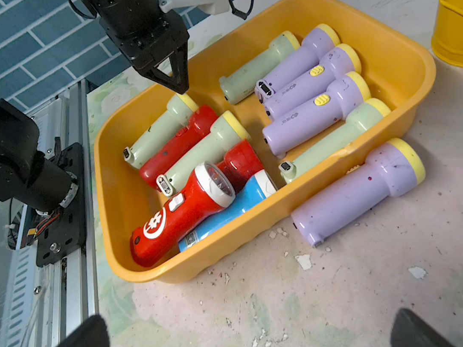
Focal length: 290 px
[request] As the camera sees it, are both 'the gripper isn't left of the lilac flashlight at (355,191)' and 'the lilac flashlight at (355,191) isn't right of the gripper' true?
[reply] No
[request] Which half of the photo would you search to find the lilac flashlight at (355,191), left or right?
[reply] Right
